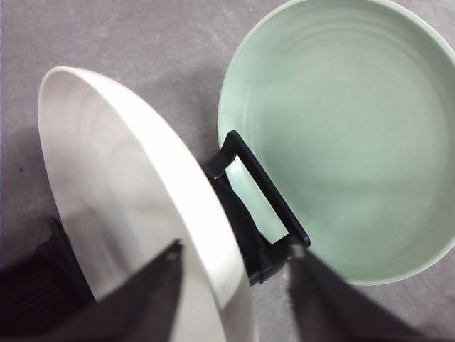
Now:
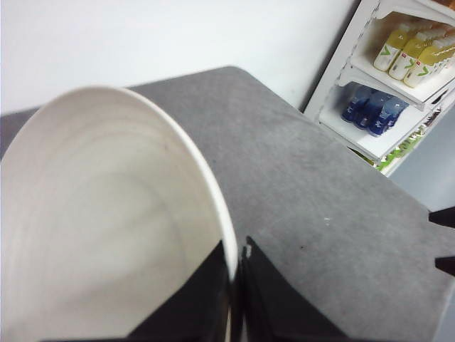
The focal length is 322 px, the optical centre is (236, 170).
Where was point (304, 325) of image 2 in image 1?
on the gripper
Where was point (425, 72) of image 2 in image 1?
out of view
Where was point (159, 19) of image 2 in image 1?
out of view
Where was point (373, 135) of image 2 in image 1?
out of view
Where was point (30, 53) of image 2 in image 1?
out of view
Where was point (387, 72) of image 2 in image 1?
out of view
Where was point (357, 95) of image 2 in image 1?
out of view
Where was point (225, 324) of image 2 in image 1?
on the gripper
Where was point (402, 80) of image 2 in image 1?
out of view
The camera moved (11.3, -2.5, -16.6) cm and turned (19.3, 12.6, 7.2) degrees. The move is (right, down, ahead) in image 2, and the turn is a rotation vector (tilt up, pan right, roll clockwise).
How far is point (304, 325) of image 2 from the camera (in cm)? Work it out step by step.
Match in image 1: it moves with the camera, so can't triangulate
Depth by eye ≈ 7.1 cm
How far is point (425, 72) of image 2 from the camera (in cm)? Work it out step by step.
Match in image 1: out of view, so can't triangulate
Depth by eye ≈ 130.6 cm
